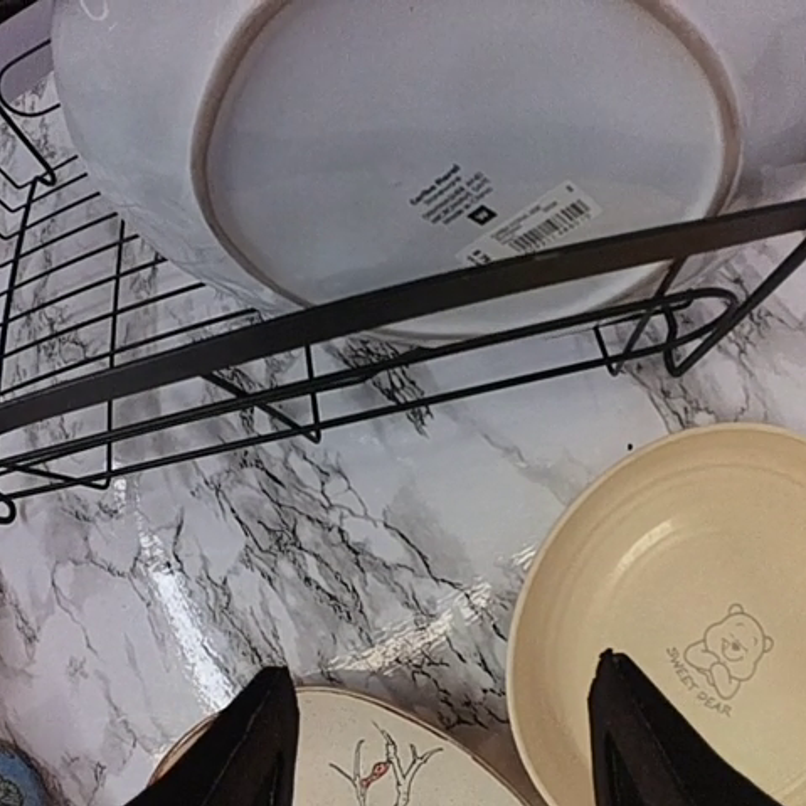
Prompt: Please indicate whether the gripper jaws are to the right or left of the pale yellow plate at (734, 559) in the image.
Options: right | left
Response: left

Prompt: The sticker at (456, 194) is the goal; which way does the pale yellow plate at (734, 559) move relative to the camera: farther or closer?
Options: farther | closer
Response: closer

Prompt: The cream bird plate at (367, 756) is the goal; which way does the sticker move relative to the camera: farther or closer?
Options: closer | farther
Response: farther

